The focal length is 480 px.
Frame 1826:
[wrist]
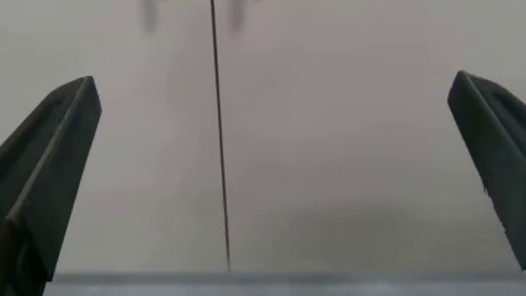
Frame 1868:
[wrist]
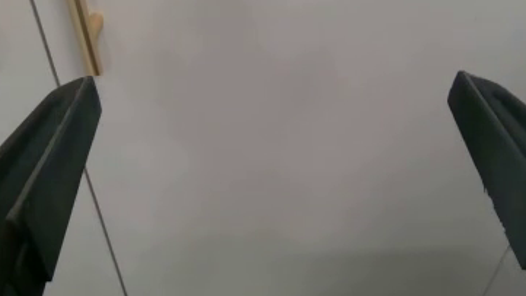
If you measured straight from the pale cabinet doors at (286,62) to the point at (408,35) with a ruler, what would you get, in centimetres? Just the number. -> 8.1
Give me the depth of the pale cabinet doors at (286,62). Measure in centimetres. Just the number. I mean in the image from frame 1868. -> 31.6
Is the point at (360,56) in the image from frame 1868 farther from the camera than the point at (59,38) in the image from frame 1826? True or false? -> False
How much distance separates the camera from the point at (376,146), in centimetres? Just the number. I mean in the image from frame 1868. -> 37.4
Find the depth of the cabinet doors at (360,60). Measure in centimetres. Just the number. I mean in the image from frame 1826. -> 46.8
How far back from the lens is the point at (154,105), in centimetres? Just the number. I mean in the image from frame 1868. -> 33.9
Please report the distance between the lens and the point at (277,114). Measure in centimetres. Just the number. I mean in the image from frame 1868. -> 34.8
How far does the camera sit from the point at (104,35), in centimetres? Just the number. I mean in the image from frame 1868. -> 29.8
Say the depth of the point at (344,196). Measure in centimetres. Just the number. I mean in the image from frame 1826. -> 61.2
